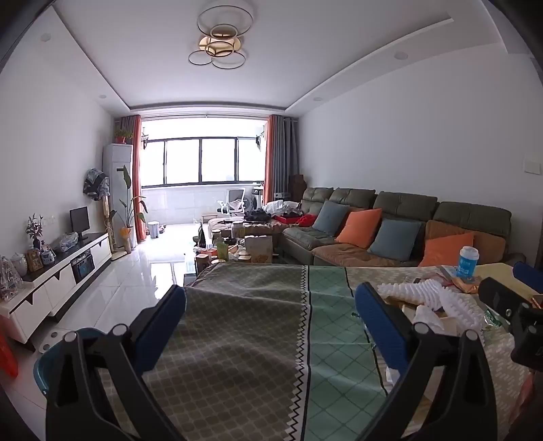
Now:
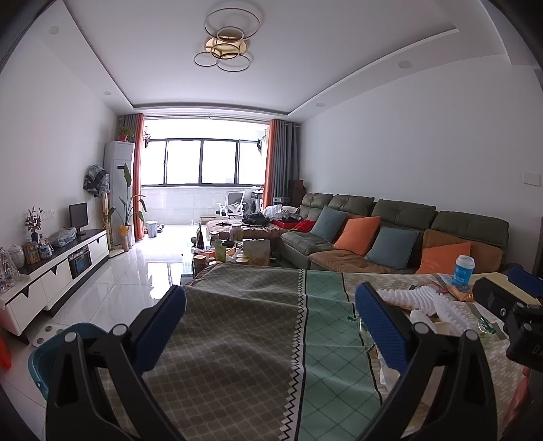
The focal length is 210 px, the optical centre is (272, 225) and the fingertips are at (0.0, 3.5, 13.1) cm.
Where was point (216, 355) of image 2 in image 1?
[219, 356]
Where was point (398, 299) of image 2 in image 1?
[403, 293]
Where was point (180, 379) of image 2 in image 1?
[182, 382]
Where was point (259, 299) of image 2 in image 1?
[261, 297]
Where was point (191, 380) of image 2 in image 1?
[194, 383]
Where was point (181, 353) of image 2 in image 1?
[183, 356]
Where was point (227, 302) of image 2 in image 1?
[229, 302]
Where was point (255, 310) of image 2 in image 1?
[257, 309]
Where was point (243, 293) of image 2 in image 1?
[245, 292]
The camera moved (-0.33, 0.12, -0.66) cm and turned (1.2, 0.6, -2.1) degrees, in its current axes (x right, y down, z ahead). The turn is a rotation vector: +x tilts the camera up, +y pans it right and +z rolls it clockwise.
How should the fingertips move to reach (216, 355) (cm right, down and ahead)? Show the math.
Same point in image 1: (219, 356)
Lens distortion: too large to triangulate
Depth by eye ≈ 19.5 cm
Right of the camera ≈ -6.3 cm
Down from the camera ≈ 14.4 cm
From the fingertips = (right, down, depth) − fingertips = (-6.3, 14.4, 19.5) − (0.0, 3.5, 13.1) = (-6.3, 10.9, 6.4) cm
Between the fingers? no
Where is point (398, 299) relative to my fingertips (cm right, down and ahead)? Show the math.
Same point in image 1: (403, 293)
Lens distortion: too large to triangulate
Depth by eye ≈ 22.8 cm
Right of the camera ≈ 16.6 cm
Down from the camera ≈ 9.7 cm
From the fingertips = (right, down, depth) − fingertips = (16.6, 9.7, 22.8) − (0.0, 3.5, 13.1) = (16.6, 6.2, 9.7) cm
Between the fingers? no
